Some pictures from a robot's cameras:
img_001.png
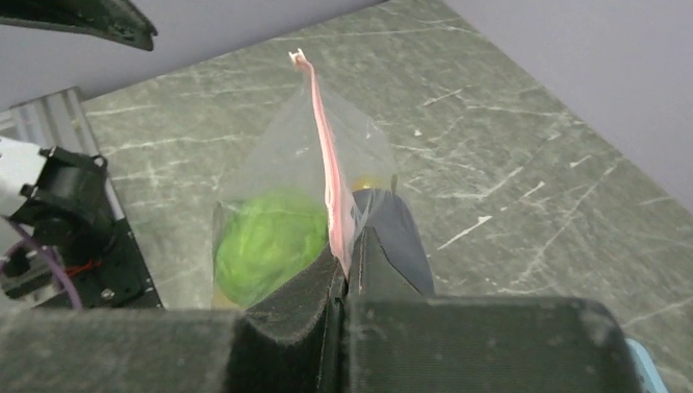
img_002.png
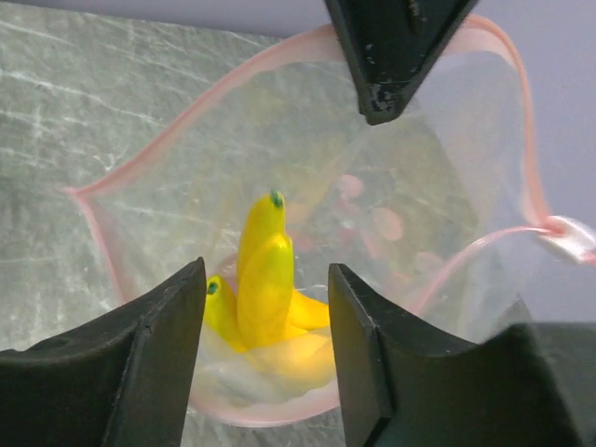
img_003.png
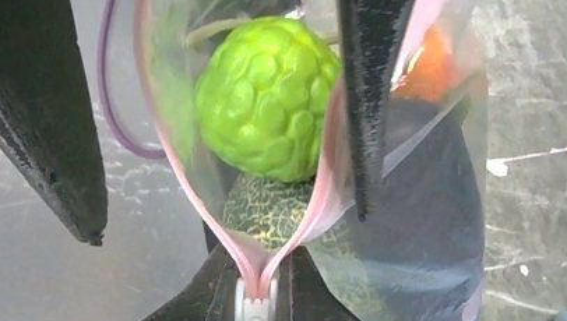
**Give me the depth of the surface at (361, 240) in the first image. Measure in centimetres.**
It's 12.5 centimeters away.

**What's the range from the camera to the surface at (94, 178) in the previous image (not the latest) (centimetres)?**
44.7 centimeters from the camera.

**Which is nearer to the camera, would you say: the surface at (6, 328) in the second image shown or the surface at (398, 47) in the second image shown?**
The surface at (398, 47) in the second image shown.

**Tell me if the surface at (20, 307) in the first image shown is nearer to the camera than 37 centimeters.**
no

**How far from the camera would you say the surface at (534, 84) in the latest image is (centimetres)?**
Close to 45.4 centimeters.

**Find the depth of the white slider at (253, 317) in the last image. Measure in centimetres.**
Its depth is about 12.3 centimeters.

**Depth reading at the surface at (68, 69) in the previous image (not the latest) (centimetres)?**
49.7 centimeters from the camera.

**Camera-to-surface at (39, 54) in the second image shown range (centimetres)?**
Its depth is about 48.9 centimeters.

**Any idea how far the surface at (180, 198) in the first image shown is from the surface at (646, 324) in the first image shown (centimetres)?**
Straight line: 64.0 centimeters.

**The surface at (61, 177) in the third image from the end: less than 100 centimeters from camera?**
yes

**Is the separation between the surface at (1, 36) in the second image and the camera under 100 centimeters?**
yes

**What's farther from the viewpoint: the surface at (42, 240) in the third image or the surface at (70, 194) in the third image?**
The surface at (42, 240) in the third image is the more distant one.

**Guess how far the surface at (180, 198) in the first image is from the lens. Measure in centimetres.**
Roughly 64.3 centimeters.

